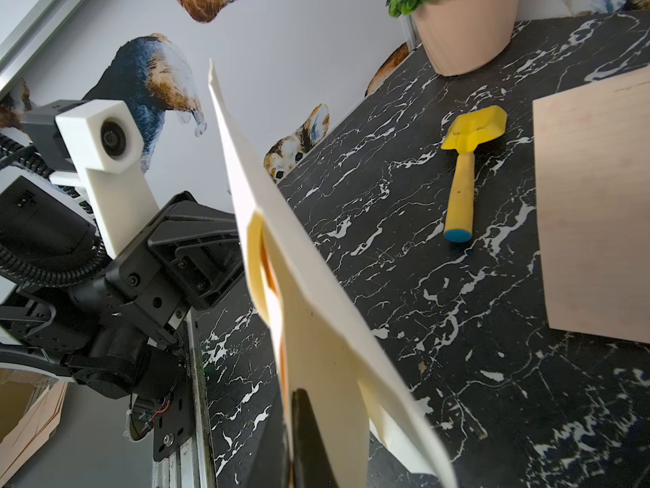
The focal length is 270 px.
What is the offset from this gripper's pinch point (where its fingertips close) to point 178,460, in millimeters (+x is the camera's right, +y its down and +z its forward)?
(-177, 207, 233)

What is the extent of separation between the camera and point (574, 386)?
0.706 ft

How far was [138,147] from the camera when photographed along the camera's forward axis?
146mm

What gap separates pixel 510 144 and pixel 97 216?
418mm

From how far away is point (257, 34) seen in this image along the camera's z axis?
50.2 centimetres

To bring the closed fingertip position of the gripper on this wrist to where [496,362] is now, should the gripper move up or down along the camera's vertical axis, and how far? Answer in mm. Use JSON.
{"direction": "down", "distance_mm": 39}

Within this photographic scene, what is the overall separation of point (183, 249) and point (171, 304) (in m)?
0.037

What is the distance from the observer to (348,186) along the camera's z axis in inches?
18.23

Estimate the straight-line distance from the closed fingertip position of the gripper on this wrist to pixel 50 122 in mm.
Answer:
160

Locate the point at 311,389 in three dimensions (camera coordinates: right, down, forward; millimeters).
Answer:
(-4, 41, 83)

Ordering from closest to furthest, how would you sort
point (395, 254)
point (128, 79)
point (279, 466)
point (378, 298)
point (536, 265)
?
point (279, 466) → point (536, 265) → point (378, 298) → point (395, 254) → point (128, 79)

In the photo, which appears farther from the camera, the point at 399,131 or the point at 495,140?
the point at 399,131

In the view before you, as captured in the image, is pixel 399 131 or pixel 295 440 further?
pixel 399 131

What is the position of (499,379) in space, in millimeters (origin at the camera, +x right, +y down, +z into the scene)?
(138, 101, 235)

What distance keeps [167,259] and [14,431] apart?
2.788ft

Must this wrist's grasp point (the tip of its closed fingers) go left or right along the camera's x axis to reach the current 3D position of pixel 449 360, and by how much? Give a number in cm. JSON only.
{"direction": "right", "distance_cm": 12.0}

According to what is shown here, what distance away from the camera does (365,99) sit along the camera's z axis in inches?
25.79

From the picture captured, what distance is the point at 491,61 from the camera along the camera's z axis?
1.497 feet

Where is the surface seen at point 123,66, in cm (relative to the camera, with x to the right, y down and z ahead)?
(-34.8, -28.5, 43.6)

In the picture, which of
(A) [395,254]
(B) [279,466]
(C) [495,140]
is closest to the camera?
(B) [279,466]

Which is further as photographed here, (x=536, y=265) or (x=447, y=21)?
(x=447, y=21)

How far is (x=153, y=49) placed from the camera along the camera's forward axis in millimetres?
443

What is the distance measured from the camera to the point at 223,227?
0.517ft

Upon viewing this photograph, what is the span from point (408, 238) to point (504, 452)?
0.664 feet

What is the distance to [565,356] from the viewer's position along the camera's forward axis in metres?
0.226

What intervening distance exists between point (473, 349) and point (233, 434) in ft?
0.911

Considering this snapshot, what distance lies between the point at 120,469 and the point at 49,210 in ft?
1.311
